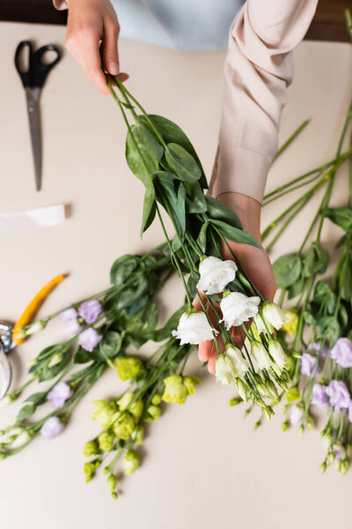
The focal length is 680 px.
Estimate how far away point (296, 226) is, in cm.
97.1
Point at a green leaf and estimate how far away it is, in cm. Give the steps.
Location: (177, 138)
Edge pixels: (154, 114), (207, 187)
Apparent size = sqrt((207 - 154)^2 + (187 - 114)^2) = 90 px
Actual size ≈ 8.6 cm
Depth = focal length * actual size / apparent size = 680 * 8.6 / 90 = 65.0 cm
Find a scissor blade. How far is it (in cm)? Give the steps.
Location: (35, 131)
Edge pixels: (32, 88), (39, 190)
Apparent size = sqrt((39 - 32)^2 + (190 - 88)^2) = 102 px
Actual size ≈ 14.6 cm
Depth = focal length * actual size / apparent size = 680 * 14.6 / 102 = 97.3 cm
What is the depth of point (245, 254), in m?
0.72
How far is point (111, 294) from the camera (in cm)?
91.1
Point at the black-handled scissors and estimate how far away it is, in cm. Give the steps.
Location: (34, 90)
Edge pixels: (31, 42), (38, 190)
Apparent size = sqrt((38 - 31)^2 + (190 - 42)^2) = 148 px
Actual size ≈ 21.3 cm
Depth = focal length * actual size / apparent size = 680 * 21.3 / 148 = 97.9 cm
